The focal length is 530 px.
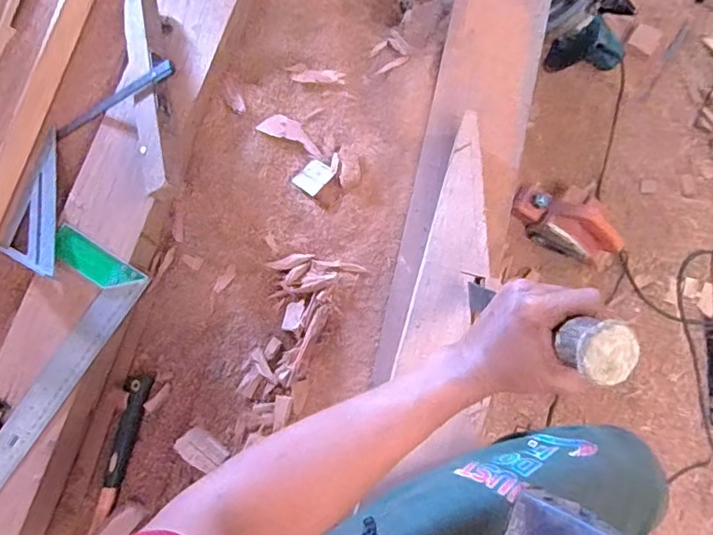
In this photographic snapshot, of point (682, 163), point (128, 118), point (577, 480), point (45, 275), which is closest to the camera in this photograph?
point (577, 480)

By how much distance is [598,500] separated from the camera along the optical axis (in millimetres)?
502

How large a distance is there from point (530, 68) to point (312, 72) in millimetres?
292

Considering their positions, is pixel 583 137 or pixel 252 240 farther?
pixel 583 137

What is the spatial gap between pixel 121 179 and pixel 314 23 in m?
0.370

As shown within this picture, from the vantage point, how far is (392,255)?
67.9 centimetres

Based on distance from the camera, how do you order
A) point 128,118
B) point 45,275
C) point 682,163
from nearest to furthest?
point 45,275 → point 128,118 → point 682,163

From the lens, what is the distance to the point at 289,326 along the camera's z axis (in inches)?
25.56

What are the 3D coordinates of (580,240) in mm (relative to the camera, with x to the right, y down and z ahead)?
(545, -64, 1334)

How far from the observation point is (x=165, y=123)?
25.21 inches

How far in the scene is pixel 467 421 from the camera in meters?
0.568

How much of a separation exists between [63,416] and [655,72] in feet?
5.578

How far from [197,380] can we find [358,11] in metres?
0.646

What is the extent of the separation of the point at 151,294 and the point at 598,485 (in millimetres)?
552

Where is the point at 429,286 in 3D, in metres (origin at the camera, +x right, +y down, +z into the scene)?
(0.081, 0.022, 0.604)

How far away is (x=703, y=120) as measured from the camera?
1562 millimetres

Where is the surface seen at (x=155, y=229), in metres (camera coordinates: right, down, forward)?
(-0.265, -0.049, 0.685)

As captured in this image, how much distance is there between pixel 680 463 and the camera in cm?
136.2

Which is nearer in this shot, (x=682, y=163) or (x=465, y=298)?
(x=465, y=298)

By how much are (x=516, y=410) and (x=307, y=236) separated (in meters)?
0.899

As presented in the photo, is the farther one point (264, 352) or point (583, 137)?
point (583, 137)

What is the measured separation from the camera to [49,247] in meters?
0.610

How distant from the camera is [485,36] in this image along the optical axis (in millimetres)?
742
